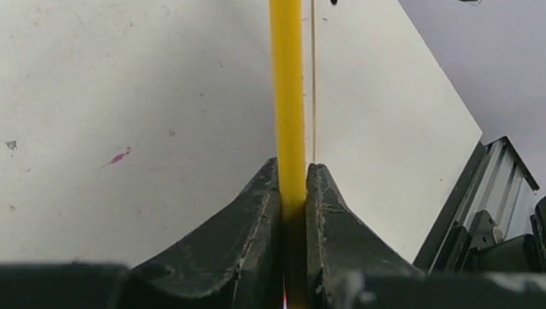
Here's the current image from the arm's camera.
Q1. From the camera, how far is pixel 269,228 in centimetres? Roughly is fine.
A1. It's about 10 cm away.

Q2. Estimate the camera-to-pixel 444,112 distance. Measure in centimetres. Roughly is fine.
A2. About 64 cm from the camera.

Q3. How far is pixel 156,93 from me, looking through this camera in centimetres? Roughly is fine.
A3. That's 33 cm.

